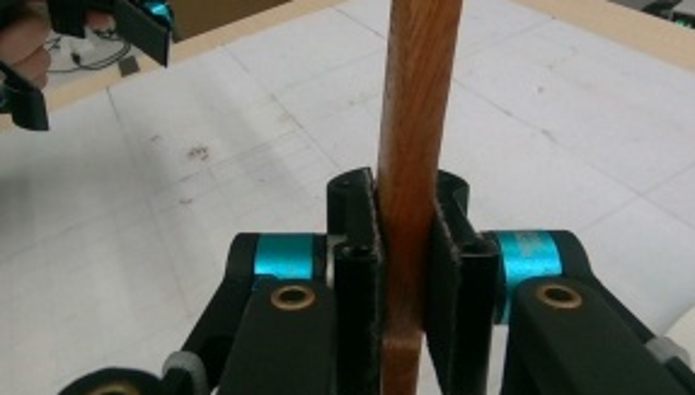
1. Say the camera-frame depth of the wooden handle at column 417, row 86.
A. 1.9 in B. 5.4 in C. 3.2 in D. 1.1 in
C
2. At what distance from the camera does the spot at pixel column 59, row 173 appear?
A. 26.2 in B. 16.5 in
B
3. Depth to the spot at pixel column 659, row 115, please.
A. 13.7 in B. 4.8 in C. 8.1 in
A
